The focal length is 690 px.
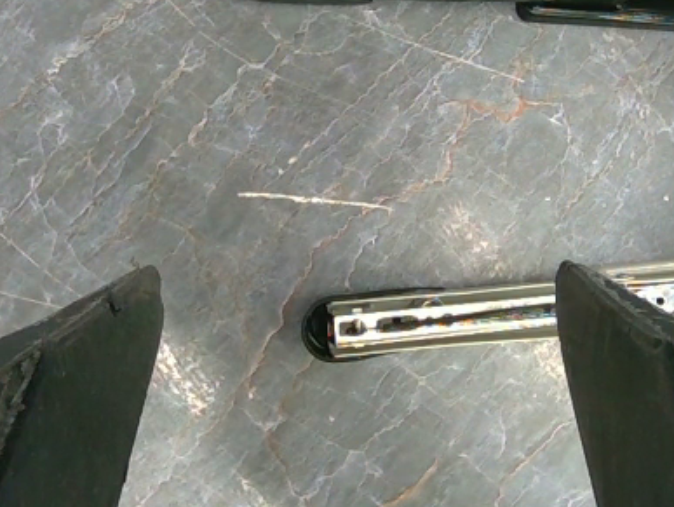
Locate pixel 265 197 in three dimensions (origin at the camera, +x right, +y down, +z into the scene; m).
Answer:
(-0.031, -0.025, 0.303)

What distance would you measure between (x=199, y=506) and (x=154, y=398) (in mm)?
50

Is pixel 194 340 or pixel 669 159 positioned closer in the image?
pixel 194 340

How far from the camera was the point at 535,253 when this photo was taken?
32.0cm

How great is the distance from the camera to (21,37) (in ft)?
0.945

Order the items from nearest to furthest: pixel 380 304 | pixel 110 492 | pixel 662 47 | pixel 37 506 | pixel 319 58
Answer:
1. pixel 37 506
2. pixel 110 492
3. pixel 380 304
4. pixel 319 58
5. pixel 662 47

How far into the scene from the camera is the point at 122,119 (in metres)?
0.294

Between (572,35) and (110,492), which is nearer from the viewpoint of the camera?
(110,492)

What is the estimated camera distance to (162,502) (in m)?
0.300

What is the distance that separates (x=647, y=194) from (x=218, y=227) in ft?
0.676

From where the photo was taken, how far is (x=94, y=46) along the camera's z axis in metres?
0.292

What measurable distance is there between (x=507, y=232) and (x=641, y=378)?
22.0 centimetres

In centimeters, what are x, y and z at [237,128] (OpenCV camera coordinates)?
(-4.4, -5.6, 30.1)

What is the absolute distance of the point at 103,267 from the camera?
0.295m

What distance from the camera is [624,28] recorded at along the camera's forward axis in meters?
0.325

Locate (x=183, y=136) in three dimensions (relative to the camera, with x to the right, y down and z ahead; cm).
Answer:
(-6.7, -5.1, 29.8)

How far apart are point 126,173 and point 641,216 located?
24.2cm

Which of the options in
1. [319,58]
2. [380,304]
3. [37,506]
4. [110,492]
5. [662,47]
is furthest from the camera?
[662,47]

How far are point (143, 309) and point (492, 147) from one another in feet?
0.711

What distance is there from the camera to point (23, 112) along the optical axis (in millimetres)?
289

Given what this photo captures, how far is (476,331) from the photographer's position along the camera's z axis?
0.952 feet

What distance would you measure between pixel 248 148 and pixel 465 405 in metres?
0.152
